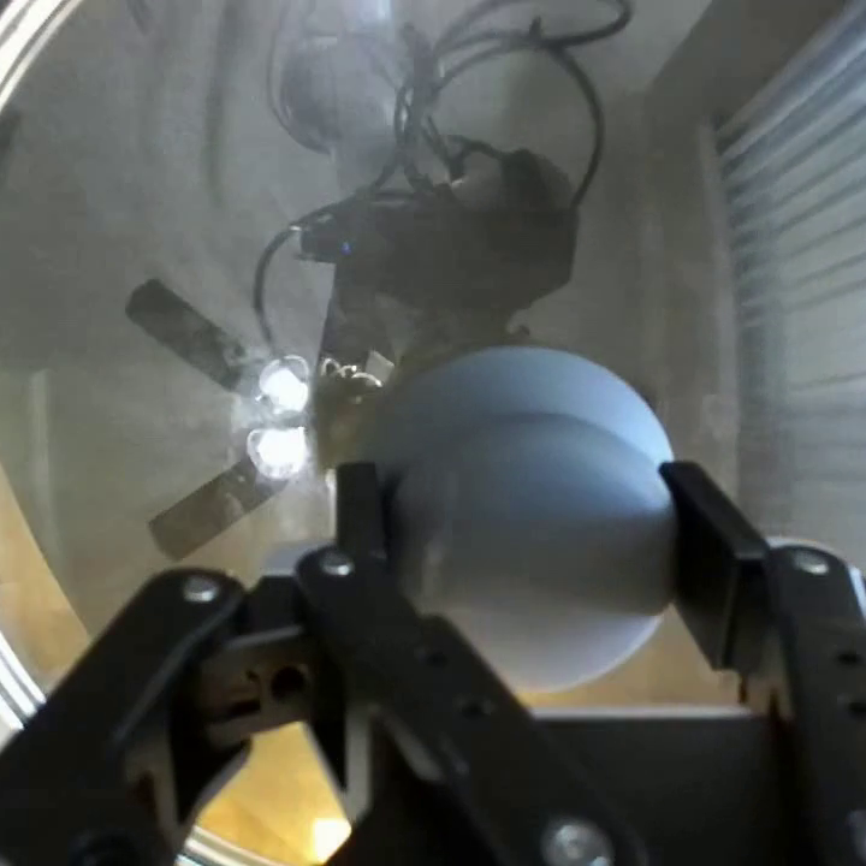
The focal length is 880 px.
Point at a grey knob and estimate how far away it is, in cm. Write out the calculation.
Position in the image: (535, 576)
Edges: (476, 351), (592, 680)
Size in pixels = √((592 − 476)² + (680 − 351)²) = 349 px
Real size ≈ 5.9 cm
Depth = focal length × real size / size in pixels = 880 × 5.9 / 349 = 14.9 cm
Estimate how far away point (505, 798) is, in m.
0.073
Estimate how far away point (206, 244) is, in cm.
19.4
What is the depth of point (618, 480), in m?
0.141
